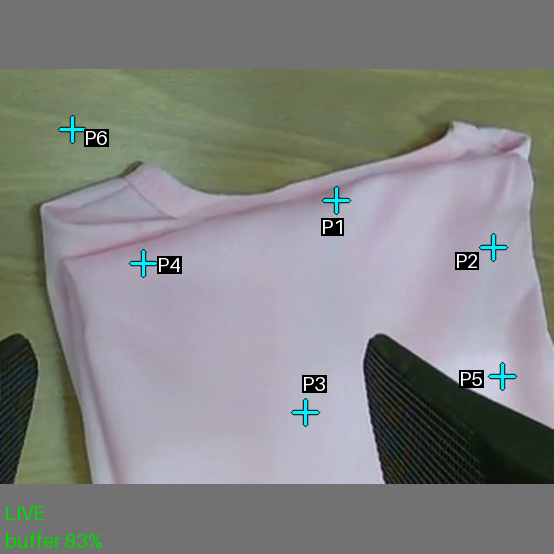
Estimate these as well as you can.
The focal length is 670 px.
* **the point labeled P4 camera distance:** 25.9 cm.
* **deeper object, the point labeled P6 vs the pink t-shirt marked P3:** The pink t-shirt marked P3.
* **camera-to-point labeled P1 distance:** 30.9 cm.
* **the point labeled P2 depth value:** 34.6 cm.
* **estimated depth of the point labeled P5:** 35.9 cm.
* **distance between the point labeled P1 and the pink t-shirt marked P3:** 9.8 cm.
